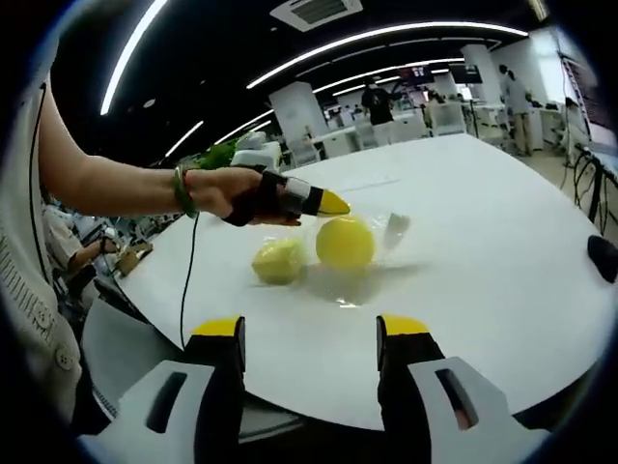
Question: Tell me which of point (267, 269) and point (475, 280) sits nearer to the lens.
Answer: point (475, 280)

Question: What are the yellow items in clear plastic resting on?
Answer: The white table

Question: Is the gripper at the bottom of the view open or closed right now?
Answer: Open

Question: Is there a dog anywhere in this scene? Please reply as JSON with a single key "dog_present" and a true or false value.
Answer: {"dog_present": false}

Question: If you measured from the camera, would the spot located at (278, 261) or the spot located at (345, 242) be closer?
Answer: the spot located at (345, 242)

